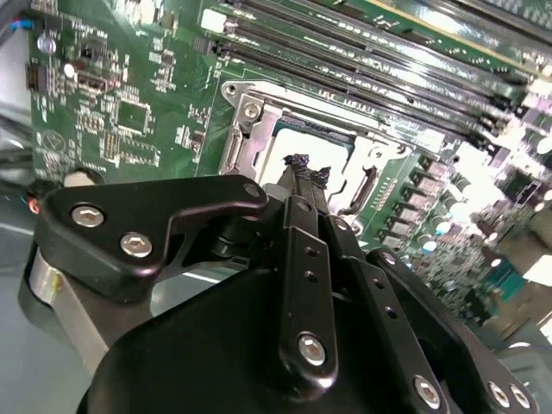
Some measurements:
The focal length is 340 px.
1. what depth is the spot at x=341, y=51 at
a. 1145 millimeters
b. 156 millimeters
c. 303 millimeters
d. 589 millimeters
b.
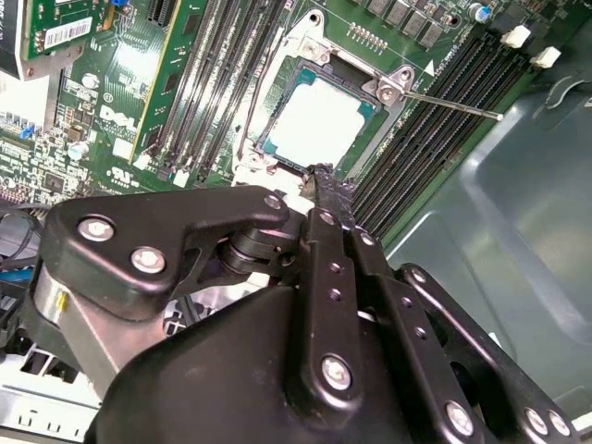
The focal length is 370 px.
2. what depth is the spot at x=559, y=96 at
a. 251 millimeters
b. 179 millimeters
b.
